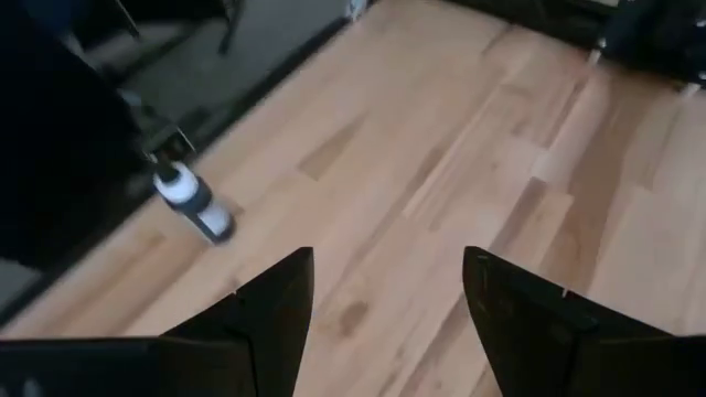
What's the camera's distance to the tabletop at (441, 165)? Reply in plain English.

Approximately 37.9 cm.

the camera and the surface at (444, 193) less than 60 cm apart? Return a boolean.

True

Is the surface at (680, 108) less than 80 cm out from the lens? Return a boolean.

True

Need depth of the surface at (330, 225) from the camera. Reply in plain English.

35.3 cm from the camera.

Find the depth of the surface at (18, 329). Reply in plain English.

About 31.7 cm from the camera.

